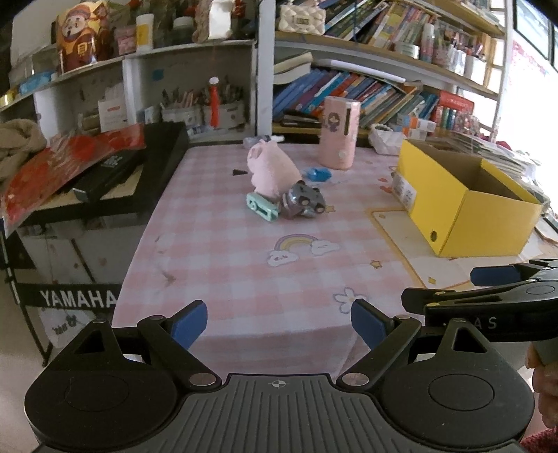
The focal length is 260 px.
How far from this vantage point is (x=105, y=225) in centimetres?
83.8

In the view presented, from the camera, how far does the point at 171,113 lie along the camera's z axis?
29.13 inches

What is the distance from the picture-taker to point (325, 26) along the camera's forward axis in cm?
54.9

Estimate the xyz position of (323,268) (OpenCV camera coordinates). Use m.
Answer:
(0.053, 0.035, 0.317)

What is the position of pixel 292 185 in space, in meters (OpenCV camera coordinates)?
(0.018, -0.080, 0.376)

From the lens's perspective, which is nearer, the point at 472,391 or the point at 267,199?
the point at 472,391

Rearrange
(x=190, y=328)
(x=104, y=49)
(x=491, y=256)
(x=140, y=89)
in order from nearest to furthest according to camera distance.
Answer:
1. (x=190, y=328)
2. (x=491, y=256)
3. (x=104, y=49)
4. (x=140, y=89)

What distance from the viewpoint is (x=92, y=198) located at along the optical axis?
39.2 cm

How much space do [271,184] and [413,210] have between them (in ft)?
0.824

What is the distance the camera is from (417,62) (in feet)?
1.931

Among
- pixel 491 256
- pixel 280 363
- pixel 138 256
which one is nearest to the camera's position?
pixel 280 363

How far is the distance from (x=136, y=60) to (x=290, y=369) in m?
0.902

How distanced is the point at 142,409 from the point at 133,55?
84.4 centimetres

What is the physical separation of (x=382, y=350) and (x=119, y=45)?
0.910m

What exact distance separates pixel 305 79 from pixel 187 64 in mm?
440

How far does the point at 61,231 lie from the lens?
0.792 metres

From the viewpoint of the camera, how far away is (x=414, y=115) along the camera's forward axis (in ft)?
2.518

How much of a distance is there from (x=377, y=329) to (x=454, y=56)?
0.949 m

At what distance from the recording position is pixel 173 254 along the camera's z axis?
1.058 feet

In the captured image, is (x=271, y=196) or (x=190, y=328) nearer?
(x=190, y=328)

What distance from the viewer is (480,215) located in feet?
0.955

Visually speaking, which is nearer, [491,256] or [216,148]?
[491,256]

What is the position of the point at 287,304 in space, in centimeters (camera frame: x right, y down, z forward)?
(0.8, 6.8, 27.2)
